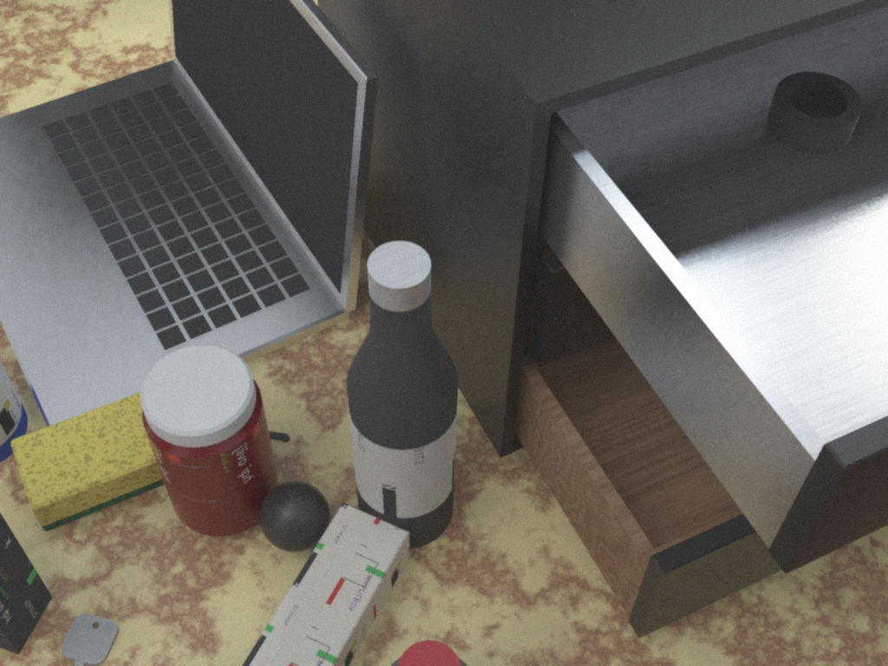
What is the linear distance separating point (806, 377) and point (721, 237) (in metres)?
0.093

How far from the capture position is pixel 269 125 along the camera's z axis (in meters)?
0.802

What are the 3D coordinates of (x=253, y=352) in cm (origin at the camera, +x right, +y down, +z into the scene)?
(-13.1, 1.3, 76.6)

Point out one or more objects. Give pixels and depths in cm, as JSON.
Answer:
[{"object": "ball", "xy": [294, 516], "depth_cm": 65.4}, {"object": "bottle", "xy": [403, 401], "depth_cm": 56.9}]

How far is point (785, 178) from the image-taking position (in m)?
0.600

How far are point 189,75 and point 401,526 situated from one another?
0.465 m

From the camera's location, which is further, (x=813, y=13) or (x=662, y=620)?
(x=662, y=620)

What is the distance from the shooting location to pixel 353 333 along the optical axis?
790 millimetres

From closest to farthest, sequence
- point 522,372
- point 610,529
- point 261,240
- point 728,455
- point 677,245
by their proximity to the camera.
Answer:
point 728,455, point 677,245, point 610,529, point 522,372, point 261,240

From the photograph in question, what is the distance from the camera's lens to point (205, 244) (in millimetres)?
823

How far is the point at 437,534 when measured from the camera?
687 mm

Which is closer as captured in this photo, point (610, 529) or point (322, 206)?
point (610, 529)

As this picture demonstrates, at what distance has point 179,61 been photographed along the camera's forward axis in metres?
0.939

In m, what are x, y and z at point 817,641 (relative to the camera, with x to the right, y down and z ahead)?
(0.220, 0.181, 0.653)

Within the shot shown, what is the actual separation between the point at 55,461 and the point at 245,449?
14.2 cm

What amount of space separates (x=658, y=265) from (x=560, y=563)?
0.271 m

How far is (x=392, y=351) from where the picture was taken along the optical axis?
0.551m

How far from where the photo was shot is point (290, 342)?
30.68 inches
